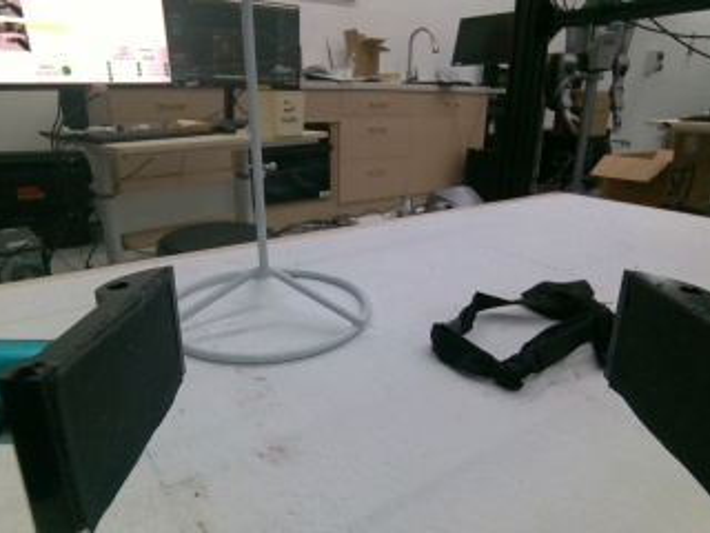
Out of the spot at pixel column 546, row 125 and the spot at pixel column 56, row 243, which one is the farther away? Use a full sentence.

Given the spot at pixel column 546, row 125 and the spot at pixel column 56, row 243, the farther one from the lens is the spot at pixel column 546, row 125.

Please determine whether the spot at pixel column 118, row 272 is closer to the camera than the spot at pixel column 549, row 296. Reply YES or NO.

NO

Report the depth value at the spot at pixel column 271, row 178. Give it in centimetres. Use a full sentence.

The distance between the lens and the spot at pixel column 271, row 178 is 280 centimeters.

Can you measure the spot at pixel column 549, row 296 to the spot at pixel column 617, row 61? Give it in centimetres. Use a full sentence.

A string stretched from the spot at pixel column 549, row 296 to the spot at pixel column 617, row 61 would measure 382 centimeters.

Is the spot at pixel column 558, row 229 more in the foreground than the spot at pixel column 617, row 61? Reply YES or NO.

YES

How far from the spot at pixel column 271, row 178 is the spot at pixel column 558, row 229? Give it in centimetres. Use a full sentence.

The spot at pixel column 558, row 229 and the spot at pixel column 271, row 178 are 243 centimeters apart.

